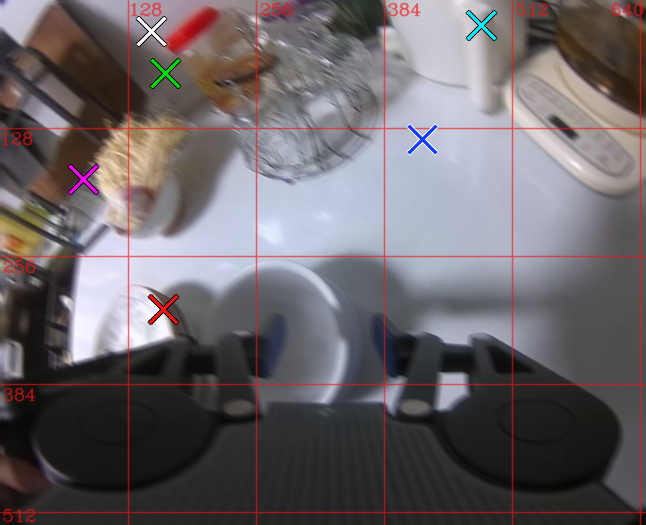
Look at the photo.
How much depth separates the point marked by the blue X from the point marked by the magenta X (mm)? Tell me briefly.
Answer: My estimate is 154 millimeters.
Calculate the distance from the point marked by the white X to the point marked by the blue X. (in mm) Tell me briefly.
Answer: approx 454 millimeters
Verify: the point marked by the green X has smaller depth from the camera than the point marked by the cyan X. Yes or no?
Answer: No.
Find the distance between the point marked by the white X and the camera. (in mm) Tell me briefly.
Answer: 322 millimeters, roughly.
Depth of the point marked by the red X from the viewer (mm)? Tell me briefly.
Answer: 246 millimeters, roughly.
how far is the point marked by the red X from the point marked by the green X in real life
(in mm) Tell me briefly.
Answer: It comes to 415 millimeters.
